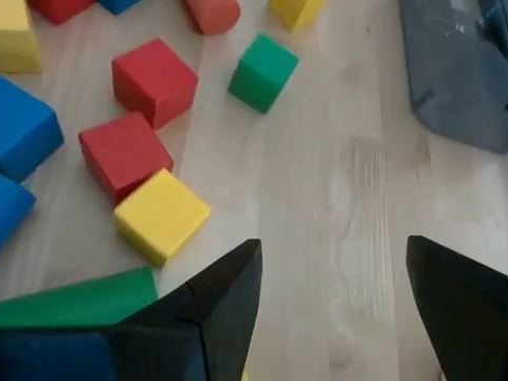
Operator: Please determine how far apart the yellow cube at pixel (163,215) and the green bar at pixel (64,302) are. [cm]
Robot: I'd say 4.8 centimetres.
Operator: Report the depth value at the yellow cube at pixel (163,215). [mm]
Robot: I'd say 148 millimetres.
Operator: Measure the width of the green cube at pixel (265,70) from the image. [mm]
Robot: Around 30 millimetres, I'd say.
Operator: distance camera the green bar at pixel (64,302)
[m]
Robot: The camera is 0.127 metres from the green bar at pixel (64,302).
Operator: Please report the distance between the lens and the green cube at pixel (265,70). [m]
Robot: 0.199 metres from the camera.
